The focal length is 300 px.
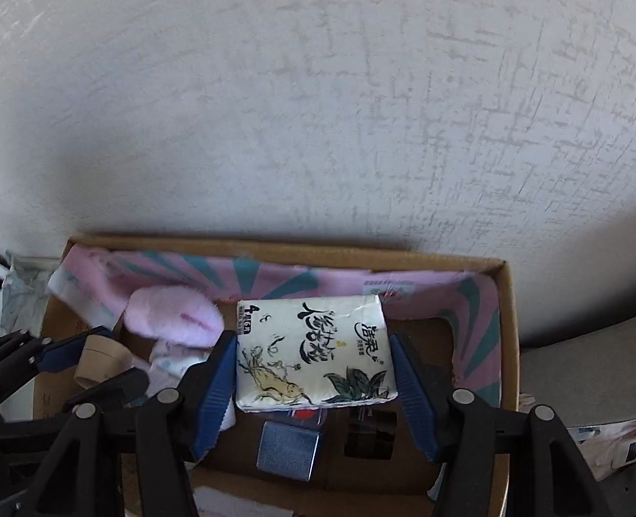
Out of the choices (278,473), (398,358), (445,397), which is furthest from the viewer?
(278,473)

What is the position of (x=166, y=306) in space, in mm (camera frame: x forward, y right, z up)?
(177, -101, -32)

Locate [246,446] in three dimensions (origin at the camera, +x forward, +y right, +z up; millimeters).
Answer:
(188, -54, -144)

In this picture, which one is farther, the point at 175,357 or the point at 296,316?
the point at 175,357

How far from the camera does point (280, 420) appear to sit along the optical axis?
166 millimetres

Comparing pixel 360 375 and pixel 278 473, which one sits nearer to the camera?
pixel 360 375

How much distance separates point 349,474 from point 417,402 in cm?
14.9

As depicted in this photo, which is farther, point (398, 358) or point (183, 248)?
point (183, 248)

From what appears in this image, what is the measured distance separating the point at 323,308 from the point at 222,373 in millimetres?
47

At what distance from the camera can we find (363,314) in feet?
0.375

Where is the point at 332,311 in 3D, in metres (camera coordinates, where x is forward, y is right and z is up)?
(0.114, 0.006, -0.021)

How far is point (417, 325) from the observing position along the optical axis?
20.4 cm

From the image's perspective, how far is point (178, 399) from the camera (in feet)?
0.219

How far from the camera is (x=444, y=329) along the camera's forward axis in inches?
7.84

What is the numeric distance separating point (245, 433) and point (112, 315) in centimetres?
16.0

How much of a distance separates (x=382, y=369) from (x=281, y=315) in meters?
0.043

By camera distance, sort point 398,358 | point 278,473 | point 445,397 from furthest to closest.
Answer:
point 278,473, point 398,358, point 445,397

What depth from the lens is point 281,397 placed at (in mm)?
94

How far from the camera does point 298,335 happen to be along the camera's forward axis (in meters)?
0.107

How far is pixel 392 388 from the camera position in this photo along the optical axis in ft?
0.319

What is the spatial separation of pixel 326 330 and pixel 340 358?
1.3 centimetres

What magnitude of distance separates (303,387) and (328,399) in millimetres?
10

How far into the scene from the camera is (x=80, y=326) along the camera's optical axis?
0.190 meters
